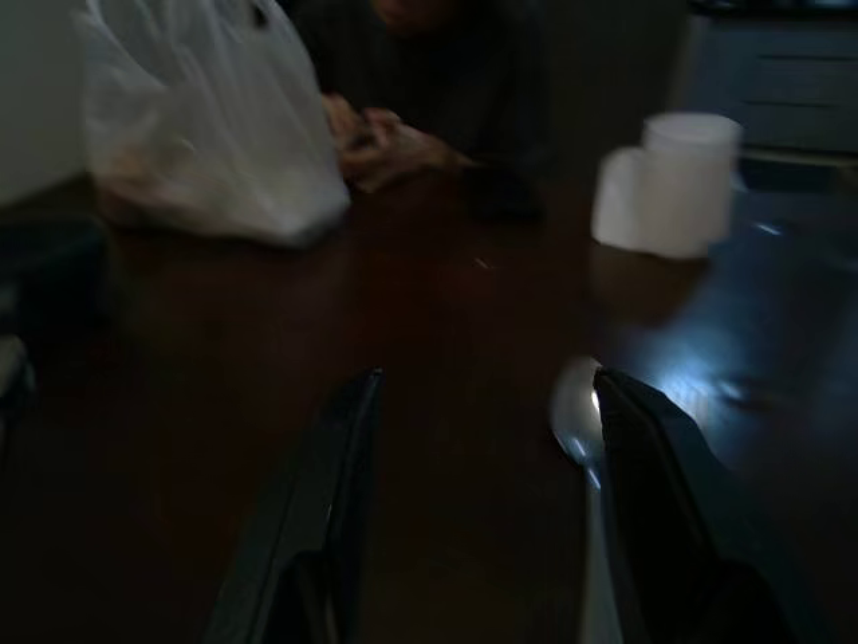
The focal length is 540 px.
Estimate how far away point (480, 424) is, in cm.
30.4
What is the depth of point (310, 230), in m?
0.512
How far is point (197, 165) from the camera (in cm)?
47.3
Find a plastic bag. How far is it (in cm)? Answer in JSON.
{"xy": [200, 121], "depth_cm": 45.1}
